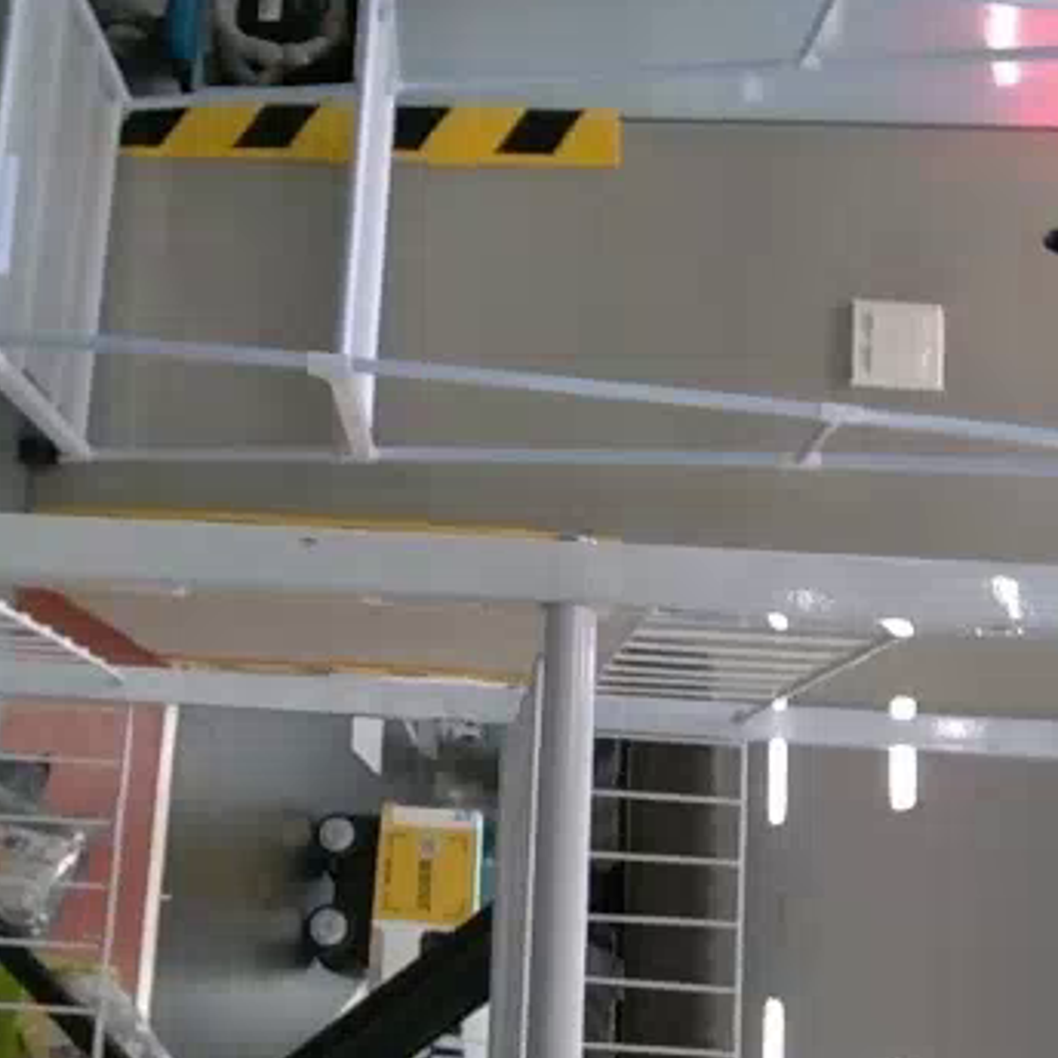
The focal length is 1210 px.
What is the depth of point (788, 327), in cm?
161.8
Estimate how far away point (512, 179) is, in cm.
170.5
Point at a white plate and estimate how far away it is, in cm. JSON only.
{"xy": [899, 342], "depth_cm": 159.5}
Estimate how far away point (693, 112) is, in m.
1.704
